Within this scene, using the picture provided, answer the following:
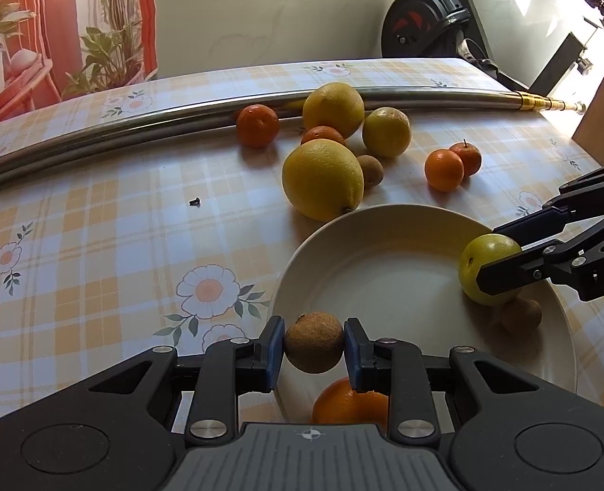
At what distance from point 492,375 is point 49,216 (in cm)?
31.0

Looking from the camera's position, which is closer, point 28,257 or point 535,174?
point 28,257

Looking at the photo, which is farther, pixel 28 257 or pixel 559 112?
pixel 559 112

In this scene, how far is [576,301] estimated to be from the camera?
9.00 inches

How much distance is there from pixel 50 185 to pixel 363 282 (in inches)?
11.18

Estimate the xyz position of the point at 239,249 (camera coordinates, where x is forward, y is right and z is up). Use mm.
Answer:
(236, -42, -3)

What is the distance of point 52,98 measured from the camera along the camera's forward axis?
0.61 m

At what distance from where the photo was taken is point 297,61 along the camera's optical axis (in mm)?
1407

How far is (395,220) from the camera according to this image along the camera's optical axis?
23.6cm

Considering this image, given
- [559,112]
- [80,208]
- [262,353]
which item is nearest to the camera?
[262,353]

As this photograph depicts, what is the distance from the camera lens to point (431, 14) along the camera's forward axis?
3.293ft

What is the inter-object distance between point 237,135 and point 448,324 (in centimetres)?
23.0

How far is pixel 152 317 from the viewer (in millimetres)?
197

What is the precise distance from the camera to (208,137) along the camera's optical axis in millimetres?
315

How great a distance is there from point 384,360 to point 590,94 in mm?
894

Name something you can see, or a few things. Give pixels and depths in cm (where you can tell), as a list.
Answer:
- steel pole (130,126): 28.3 cm
- small brown fruit (371,170)
- cream bowl (389,249): 23.7 cm
- big yellow citrus (322,180): 22.4 cm
- green-yellow fruit (474,269): 19.9 cm

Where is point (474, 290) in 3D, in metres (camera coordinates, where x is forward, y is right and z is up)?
(0.200, 0.107, -0.028)

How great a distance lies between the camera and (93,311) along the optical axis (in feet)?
0.64
